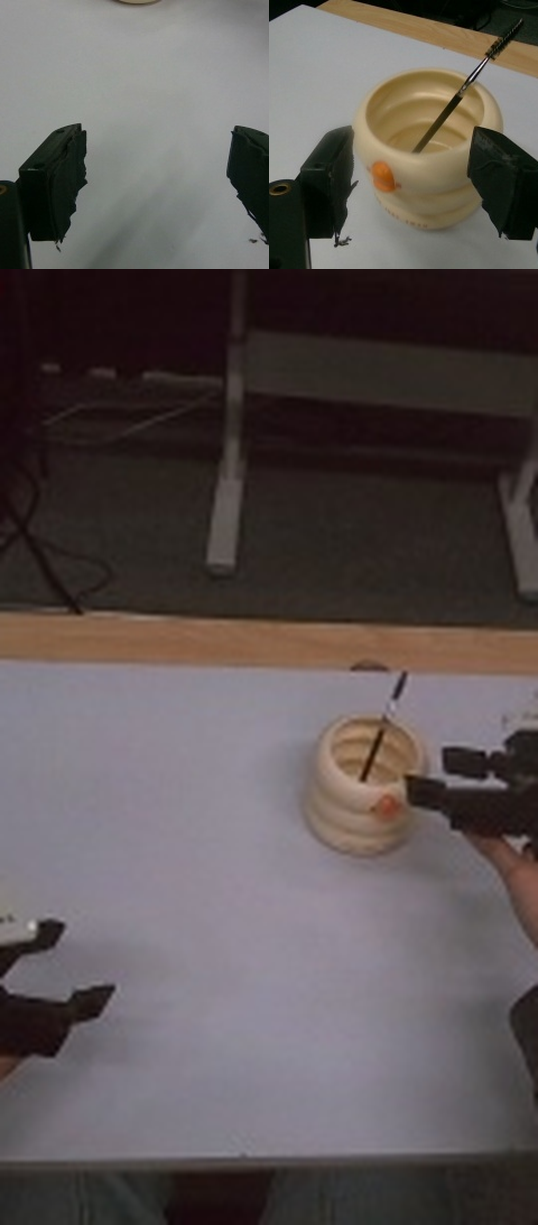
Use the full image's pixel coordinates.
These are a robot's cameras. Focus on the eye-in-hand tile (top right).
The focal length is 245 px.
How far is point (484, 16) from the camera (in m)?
1.545
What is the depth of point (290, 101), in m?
0.349
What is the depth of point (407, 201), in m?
0.166
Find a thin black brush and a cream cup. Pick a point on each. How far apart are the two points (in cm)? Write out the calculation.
Thin black brush: pixel (463, 84), depth ≈ 17.6 cm
Cream cup: pixel (427, 163), depth ≈ 13.9 cm
Offset across the image ≈ 6.1 cm
Depth offset = 17.6 - 13.9 = 3.7 cm
Straight-line distance = sqrt(offset across the image^2 + depth offset^2) = sqrt(6.1^2 + 3.7^2) = 7.1 cm
